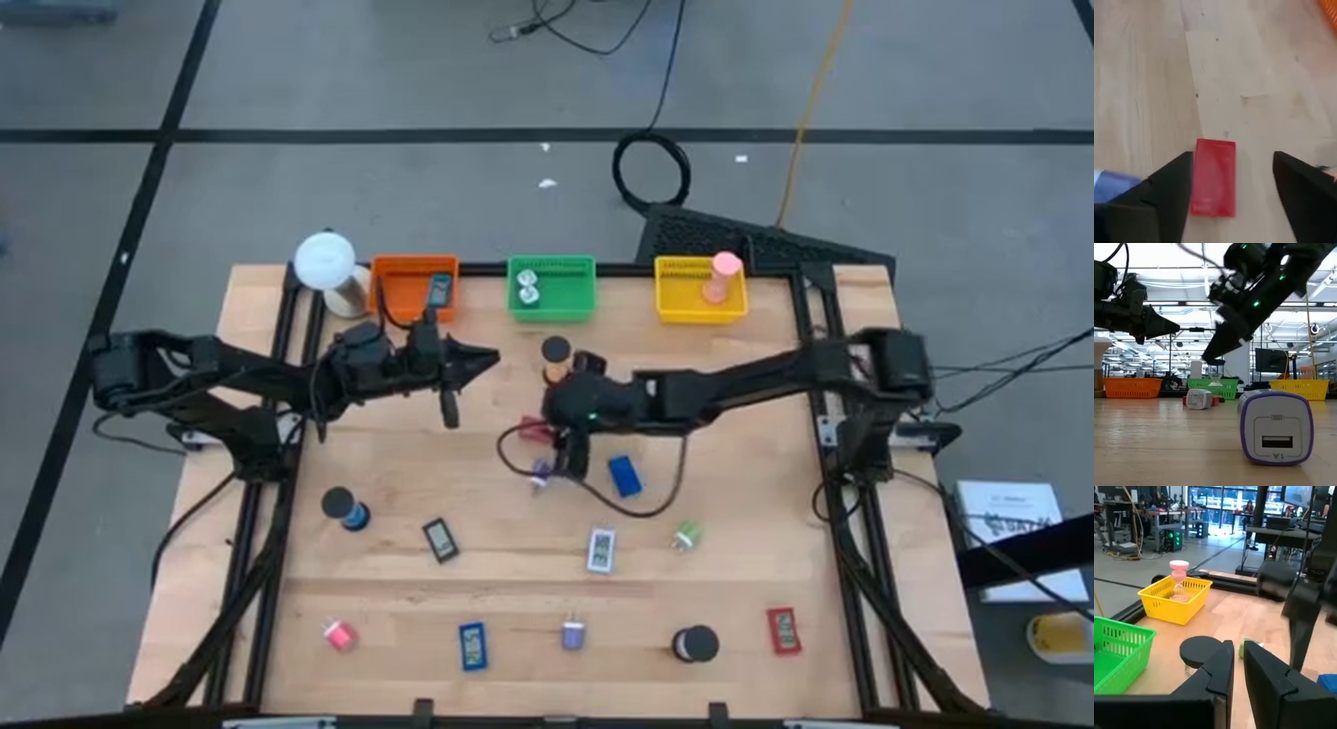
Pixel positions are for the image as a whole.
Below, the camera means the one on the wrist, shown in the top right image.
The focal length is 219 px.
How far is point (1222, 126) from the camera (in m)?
0.20
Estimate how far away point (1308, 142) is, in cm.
20.8
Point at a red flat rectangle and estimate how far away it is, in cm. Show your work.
Location: (1214, 177)
Edges: (1212, 217), (1218, 141)
Span in the image = sqrt((1218 - 1212)^2 + (217 - 141)^2) = 76 px
Real span: about 5.7 cm
Depth = focal length * real span / span in the image = 219 * 5.7 / 76 = 16.4 cm
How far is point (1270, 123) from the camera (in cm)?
21.1
